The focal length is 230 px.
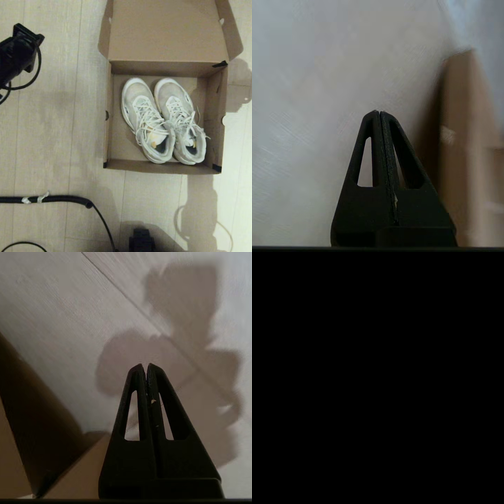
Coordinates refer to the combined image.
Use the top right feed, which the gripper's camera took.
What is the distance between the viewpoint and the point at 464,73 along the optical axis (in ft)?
1.088

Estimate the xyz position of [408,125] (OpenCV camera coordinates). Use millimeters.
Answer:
(42, -1, 329)

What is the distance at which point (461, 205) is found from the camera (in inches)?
10.27

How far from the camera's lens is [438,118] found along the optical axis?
388mm

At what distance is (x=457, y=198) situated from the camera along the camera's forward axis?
265mm

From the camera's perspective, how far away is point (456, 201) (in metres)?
0.264

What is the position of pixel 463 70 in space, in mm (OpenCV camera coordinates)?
(120, -80, 335)

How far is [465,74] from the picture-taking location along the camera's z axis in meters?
0.330

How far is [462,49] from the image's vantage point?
0.398 meters

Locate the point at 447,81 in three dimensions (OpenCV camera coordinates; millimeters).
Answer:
(102, -66, 348)

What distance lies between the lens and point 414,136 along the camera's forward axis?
34.7 cm

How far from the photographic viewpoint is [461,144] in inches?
11.53
